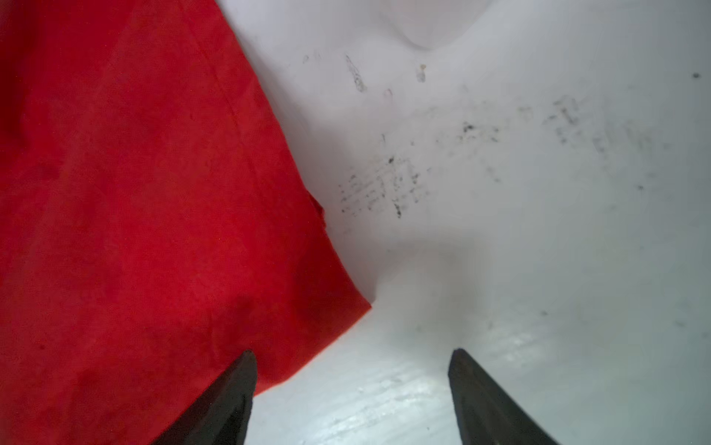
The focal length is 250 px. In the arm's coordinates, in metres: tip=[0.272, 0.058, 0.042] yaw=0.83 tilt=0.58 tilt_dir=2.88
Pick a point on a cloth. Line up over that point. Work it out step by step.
Cloth: at (169, 260)
Spot straight below the gripper: (370, 328)
Gap right in the image ≈ -0.121 m
Gap up in the image ≈ 0.030 m
Image right, in the arm's axes = (cos(yaw), sin(yaw)) = (cos(0.83), sin(0.83)) = (0.675, 0.738)
Image up, in the arm's axes = (-sin(yaw), cos(yaw)) = (-0.738, 0.675)
Move = gap right × image right + gap up × image up = -0.121 × (0.675, 0.738) + 0.030 × (-0.738, 0.675) = (-0.104, -0.069) m
Target = tip + move = (0.272, 0.058) + (-0.104, -0.069) = (0.168, -0.011) m
Length of the move = √((-0.104)² + (-0.069)²) = 0.125 m
Lined up before moving (within 0.02 m)? 0.125 ≥ 0.02, so no
